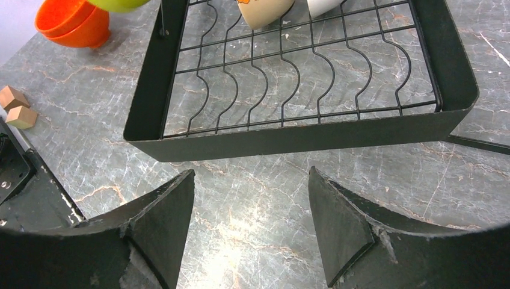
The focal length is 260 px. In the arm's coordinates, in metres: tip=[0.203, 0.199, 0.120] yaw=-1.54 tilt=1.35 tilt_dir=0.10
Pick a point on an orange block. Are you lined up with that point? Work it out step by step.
Orange block: pixel (21, 117)
Going straight down, the gripper lands at: (285, 212)
Gap right in the image ≈ -0.398 m
Gap up in the image ≈ 0.163 m
Image right, in the arm's axes = (cos(yaw), sin(yaw)) = (cos(-1.54), sin(-1.54)) = (0.031, -1.000)
Image up, in the arm's axes = (-sin(yaw), cos(yaw)) = (1.000, 0.031)
Move = gap right · image right + gap up · image up = -0.398 · (0.031, -1.000) + 0.163 · (1.000, 0.031) = (0.151, 0.403) m
Target = tip + move = (0.203, 0.199) + (0.151, 0.403) = (0.354, 0.602) m
Length of the move = √(0.151² + 0.403²) = 0.430 m
Lined up (within 0.02 m)? 0.430 ≥ 0.02, so no
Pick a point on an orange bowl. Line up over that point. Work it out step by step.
Orange bowl: pixel (89, 35)
Going straight down, the gripper lands at: (285, 212)
Gap right in the image ≈ -0.292 m
Gap up in the image ≈ 0.286 m
Image right, in the arm's axes = (cos(yaw), sin(yaw)) = (cos(-1.54), sin(-1.54)) = (0.031, -1.000)
Image up, in the arm's axes = (-sin(yaw), cos(yaw)) = (1.000, 0.031)
Move = gap right · image right + gap up · image up = -0.292 · (0.031, -1.000) + 0.286 · (1.000, 0.031) = (0.277, 0.301) m
Target = tip + move = (0.203, 0.199) + (0.277, 0.301) = (0.480, 0.500) m
Length of the move = √(0.277² + 0.301²) = 0.409 m
Lined up to begin with (within 0.02 m)? 0.409 ≥ 0.02, so no
